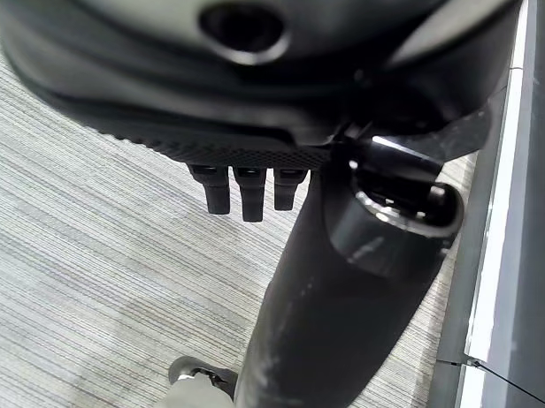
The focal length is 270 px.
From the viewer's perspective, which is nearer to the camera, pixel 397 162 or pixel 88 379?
pixel 397 162

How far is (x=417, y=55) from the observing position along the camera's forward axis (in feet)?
0.164

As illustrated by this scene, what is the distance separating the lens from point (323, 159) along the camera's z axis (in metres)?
0.076

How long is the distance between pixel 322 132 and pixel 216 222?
62.0 cm

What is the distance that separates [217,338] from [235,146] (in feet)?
2.004

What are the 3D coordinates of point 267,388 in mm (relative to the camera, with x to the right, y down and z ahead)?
(-2, 63, 90)

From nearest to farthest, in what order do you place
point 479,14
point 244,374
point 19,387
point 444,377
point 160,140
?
point 479,14 → point 160,140 → point 244,374 → point 19,387 → point 444,377

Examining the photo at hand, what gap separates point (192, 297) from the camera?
600mm

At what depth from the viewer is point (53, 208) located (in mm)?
590

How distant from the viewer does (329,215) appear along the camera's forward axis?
0.070 m

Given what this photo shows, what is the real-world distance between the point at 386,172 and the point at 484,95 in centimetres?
2.5

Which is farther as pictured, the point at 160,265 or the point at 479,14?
the point at 160,265

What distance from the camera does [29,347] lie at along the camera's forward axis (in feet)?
1.670

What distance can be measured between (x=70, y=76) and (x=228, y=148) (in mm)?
34

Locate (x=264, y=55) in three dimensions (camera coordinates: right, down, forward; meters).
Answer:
(-0.001, -0.028, 0.052)

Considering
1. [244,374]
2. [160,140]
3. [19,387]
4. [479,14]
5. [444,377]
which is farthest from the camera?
[444,377]

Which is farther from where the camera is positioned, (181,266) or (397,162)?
(181,266)

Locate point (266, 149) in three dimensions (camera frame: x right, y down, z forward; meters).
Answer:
(-0.001, -0.015, 0.073)

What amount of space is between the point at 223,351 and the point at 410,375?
0.480 m

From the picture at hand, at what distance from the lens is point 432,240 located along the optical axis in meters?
0.059

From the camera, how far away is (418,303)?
70 millimetres

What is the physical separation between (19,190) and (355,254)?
75.4cm

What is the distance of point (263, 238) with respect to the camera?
67.7 cm
